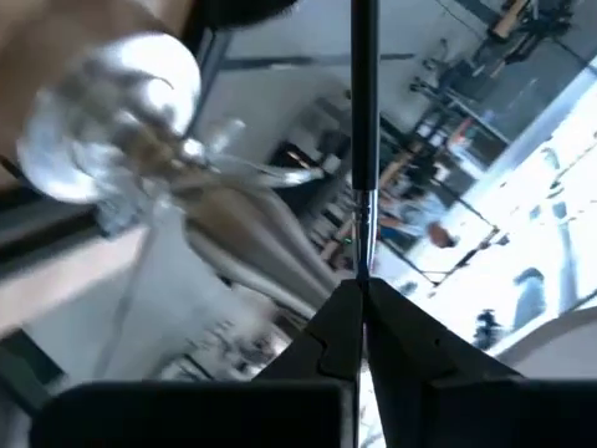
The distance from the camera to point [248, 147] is 275 centimetres.
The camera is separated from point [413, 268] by 336 centimetres.
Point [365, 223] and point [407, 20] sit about 350 centimetres from each other.
